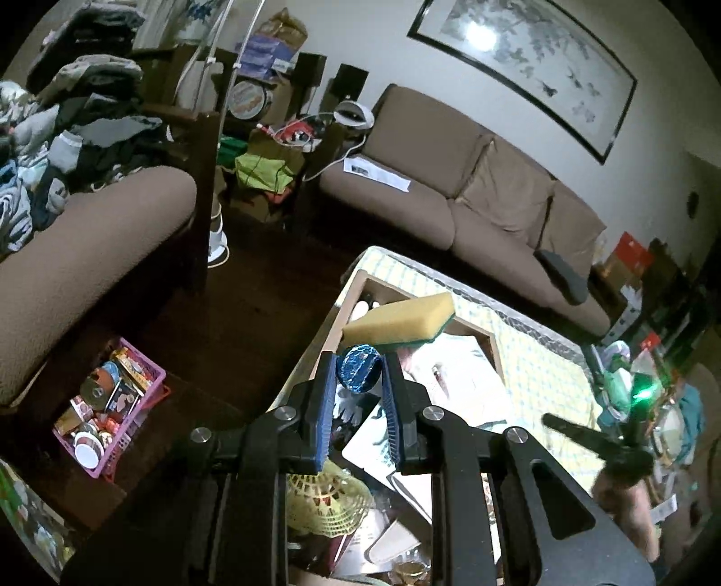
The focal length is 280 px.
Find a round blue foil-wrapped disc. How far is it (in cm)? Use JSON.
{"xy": [359, 369], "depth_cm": 11.8}
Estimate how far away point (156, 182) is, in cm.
47.4
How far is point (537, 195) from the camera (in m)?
1.35
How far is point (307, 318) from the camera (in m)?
0.94
